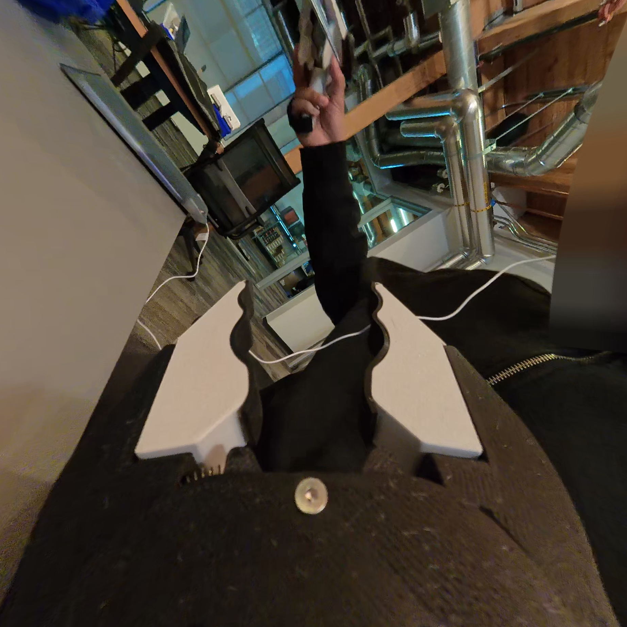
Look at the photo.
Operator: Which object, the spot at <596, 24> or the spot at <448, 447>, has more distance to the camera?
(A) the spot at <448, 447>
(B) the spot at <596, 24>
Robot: B
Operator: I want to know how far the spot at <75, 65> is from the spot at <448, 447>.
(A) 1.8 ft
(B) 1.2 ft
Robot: A
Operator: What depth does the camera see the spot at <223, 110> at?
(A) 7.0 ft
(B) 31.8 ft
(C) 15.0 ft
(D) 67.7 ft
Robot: A
